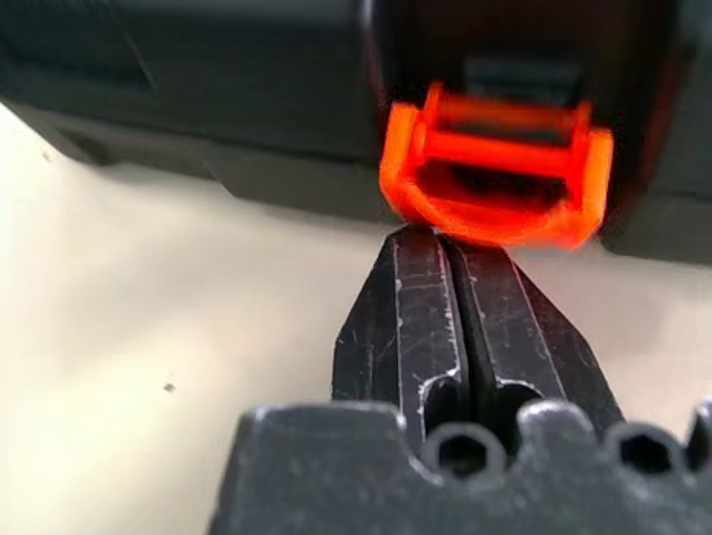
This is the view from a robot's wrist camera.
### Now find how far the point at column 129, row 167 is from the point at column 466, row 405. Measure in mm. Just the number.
115

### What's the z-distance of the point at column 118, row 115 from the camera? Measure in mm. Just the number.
114

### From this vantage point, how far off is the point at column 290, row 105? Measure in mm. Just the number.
93

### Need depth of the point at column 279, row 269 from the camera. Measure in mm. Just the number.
126

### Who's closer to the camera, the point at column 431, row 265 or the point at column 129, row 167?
point at column 431, row 265

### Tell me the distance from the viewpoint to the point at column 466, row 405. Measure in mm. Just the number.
61

